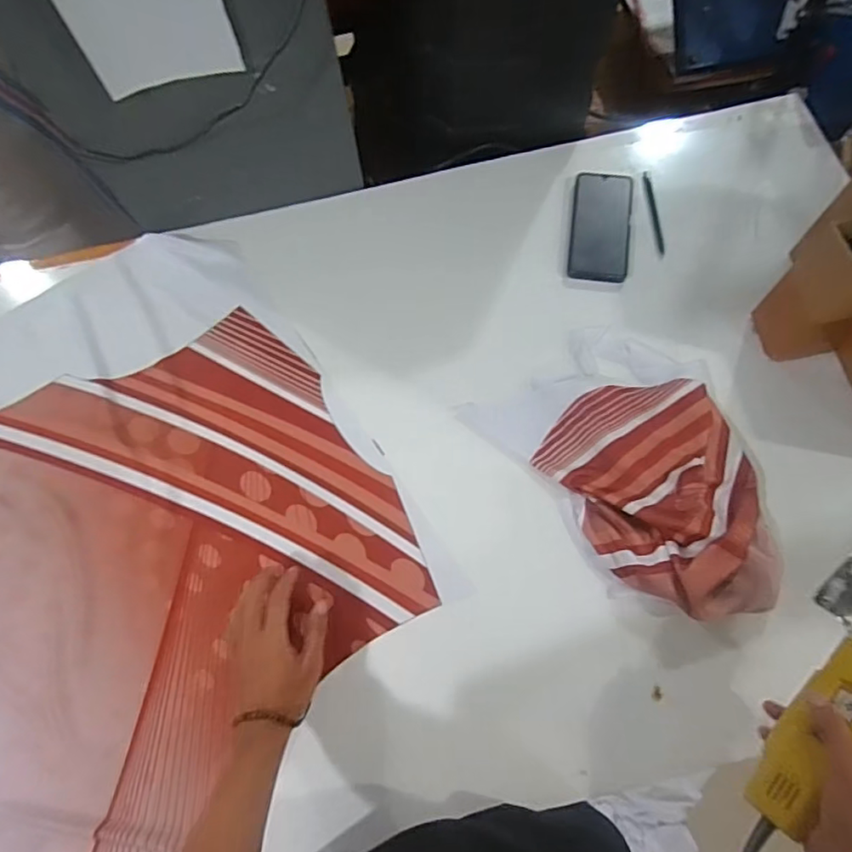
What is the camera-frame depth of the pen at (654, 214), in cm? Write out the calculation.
Edge pixels: (644, 172), (662, 257)
Physical size parallel to the image plane ≈ 12.2 cm
Size in the image = √((662 − 644)² + (257 − 172)²) = 87 px
Focal length ≈ 560 px
Depth = focal length × physical size ÷ size in the image = 560 × 12.2 ÷ 87 = 78.5 cm
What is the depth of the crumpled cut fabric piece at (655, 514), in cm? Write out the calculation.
Edge pixels: (595, 388), (756, 613)
Physical size parallel to the image plane ≈ 31.3 cm
Size in the image = √((756 − 595)² + (613 − 388)²) = 277 px
Depth = focal length × physical size ÷ size in the image = 560 × 31.3 ÷ 277 = 63.3 cm
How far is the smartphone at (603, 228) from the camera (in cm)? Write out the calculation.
Edge pixels: (605, 174), (596, 282)
Physical size parallel to the image plane ≈ 15.0 cm
Size in the image = √((605 − 596)² + (282 − 174)²) = 108 px
Depth = focal length × physical size ÷ size in the image = 560 × 15.0 ÷ 108 = 77.8 cm
